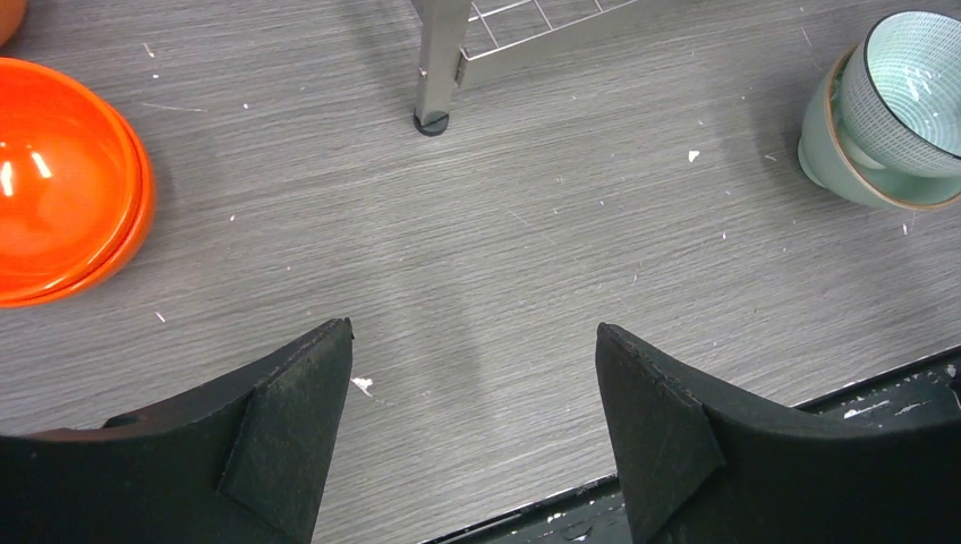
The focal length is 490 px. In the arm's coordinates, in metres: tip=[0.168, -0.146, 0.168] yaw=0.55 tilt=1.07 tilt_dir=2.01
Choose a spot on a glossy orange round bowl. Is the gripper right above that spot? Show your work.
Glossy orange round bowl: pixel (71, 176)
Where the gripper would land: (428, 350)
Gap right in the image ≈ -0.186 m
Gap up in the image ≈ 0.086 m
Image right, in the arm's axes = (cos(yaw), sin(yaw)) = (cos(0.55), sin(0.55)) = (0.853, 0.523)
Image up, in the arm's axes = (-sin(yaw), cos(yaw)) = (-0.523, 0.853)
Move = gap right · image right + gap up · image up = -0.186 · (0.853, 0.523) + 0.086 · (-0.523, 0.853) = (-0.204, -0.024) m
Goal = tip + move = (0.168, -0.146) + (-0.204, -0.024) = (-0.036, -0.170) m
Length of the move = √((-0.204)² + (-0.024)²) = 0.205 m
Lined up (within 0.02 m)? 0.205 ≥ 0.02, so no
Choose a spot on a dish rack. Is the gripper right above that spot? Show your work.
Dish rack: pixel (461, 33)
Where the gripper would land: (428, 350)
Gap right in the image ≈ 0.005 m
Gap up in the image ≈ 0.147 m
Image right, in the arm's axes = (cos(yaw), sin(yaw)) = (cos(0.55), sin(0.55)) = (0.853, 0.523)
Image up, in the arm's axes = (-sin(yaw), cos(yaw)) = (-0.523, 0.853)
Move = gap right · image right + gap up · image up = 0.005 · (0.853, 0.523) + 0.147 · (-0.523, 0.853) = (-0.073, 0.128) m
Goal = tip + move = (0.168, -0.146) + (-0.073, 0.128) = (0.095, -0.018) m
Length of the move = √((-0.073)² + 0.128²) = 0.147 m
Lined up (within 0.02 m)? 0.147 ≥ 0.02, so no
